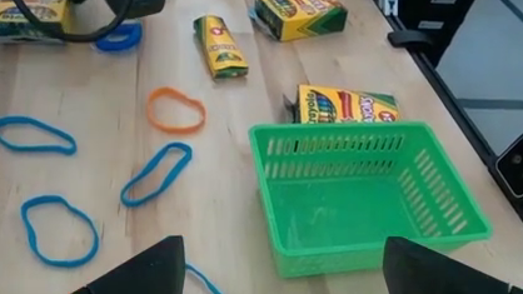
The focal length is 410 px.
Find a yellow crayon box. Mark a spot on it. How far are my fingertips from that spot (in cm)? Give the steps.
Where the fingertips would meet: pixel (288, 258), depth ≈ 11.0 cm
Yellow crayon box: pixel (302, 13), depth ≈ 49.3 cm
Ahead = object depth - fingertip depth = 49.3 - 11.0 = 38.3 cm
Right of the fingertips ≈ 5.2 cm
Down from the fingertips ≈ -23.2 cm
Distance = √(ahead² + right² + down²) = √(38.3² + 5.2² + (-23.2)²) = 45.1 cm
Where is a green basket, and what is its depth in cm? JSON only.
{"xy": [360, 182], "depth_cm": 36.0}
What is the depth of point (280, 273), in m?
0.284
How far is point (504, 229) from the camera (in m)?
0.348
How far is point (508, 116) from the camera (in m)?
1.848
